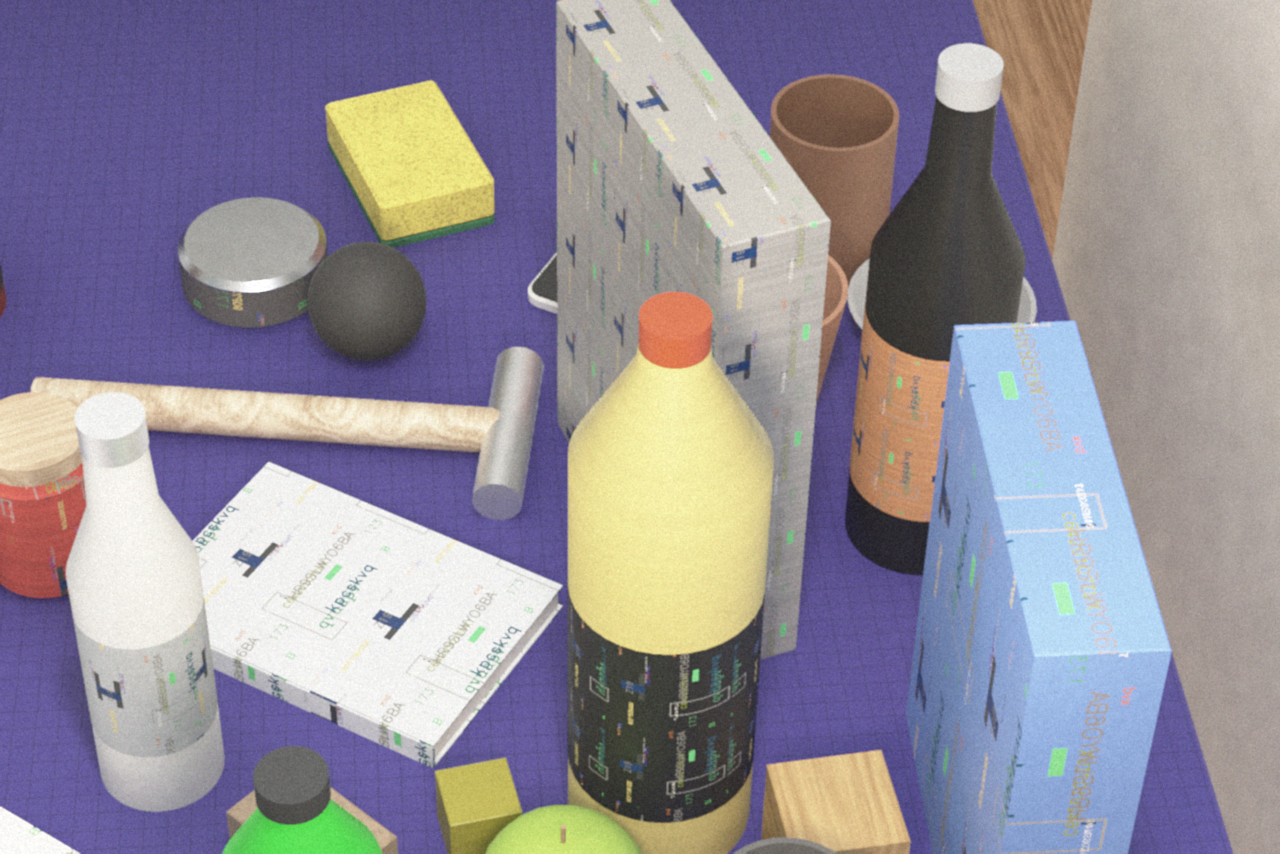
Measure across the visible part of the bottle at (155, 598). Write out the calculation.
Actual span ≈ 5.9 cm
Edges: (72, 610), (203, 592)
Apparent span = √((203 − 72)² + (610 − 592)²) = 132 px
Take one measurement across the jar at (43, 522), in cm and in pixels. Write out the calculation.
Actual span ≈ 10.6 cm
Edges: (43, 393), (43, 597)
Apparent span = 597 − 393 = 204 px
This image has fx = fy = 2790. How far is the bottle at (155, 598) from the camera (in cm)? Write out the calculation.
Depth = focal length × actual span / apparent span = 2790 × 5.9 / 132 = 124.7 cm
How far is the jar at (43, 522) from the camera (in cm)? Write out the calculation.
Depth = focal length × actual span / apparent span = 2790 × 10.6 / 204 = 145.0 cm
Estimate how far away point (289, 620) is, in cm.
141.1
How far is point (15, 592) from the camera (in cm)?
143.6
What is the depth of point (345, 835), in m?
1.127
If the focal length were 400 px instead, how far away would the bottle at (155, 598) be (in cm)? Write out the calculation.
Depth = focal length × actual span / apparent span = 400 × 5.9 / 132 = 17.9 cm
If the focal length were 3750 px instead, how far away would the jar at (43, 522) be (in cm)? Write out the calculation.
Depth = focal length × actual span / apparent span = 3750 × 10.6 / 204 = 194.9 cm
